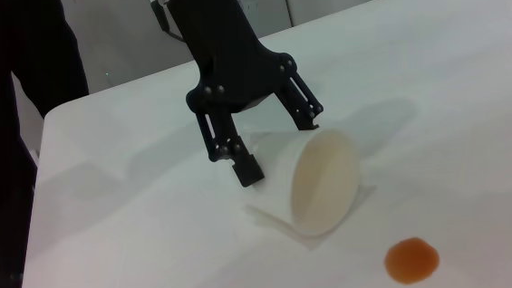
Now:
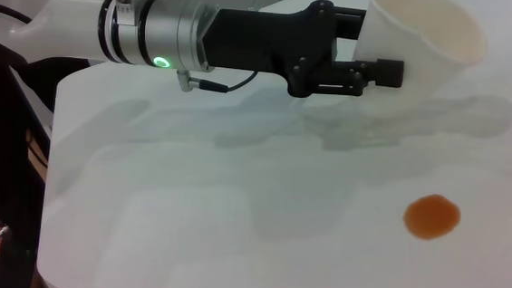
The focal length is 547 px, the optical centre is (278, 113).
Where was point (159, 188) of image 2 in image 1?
[145, 227]
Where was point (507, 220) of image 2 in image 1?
[485, 266]
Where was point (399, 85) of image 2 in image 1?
moved
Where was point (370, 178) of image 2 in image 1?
[353, 220]
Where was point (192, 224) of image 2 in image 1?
[177, 265]
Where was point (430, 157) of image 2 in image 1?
[412, 199]
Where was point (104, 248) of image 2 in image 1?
out of view
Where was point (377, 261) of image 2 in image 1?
out of view
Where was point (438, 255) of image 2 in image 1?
out of view
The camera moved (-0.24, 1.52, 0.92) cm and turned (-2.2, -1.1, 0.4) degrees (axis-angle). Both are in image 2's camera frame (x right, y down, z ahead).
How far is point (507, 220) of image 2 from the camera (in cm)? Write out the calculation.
Match in image 1: (485, 266)
Lens distortion: small
With the camera's turn undone = (485, 266) rotated by (2.2, 1.1, -0.4) degrees = (496, 243)
Disparity in y = 243 − 220 = 23 px
Pixels from centre = 243 − 113 = 130 px
Depth = (focal length × move down − pixels from centre × move ahead) ÷ disparity = (547 × 1.52 − 130 × 0.92) ÷ 23 = (831.44 − 119.6) ÷ 23 = 711.84 ÷ 23 = 30.9 cm
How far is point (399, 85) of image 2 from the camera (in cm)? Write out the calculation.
Match in image 1: it moved, so can't triangulate
Estimated depth ≈ 37.2 cm
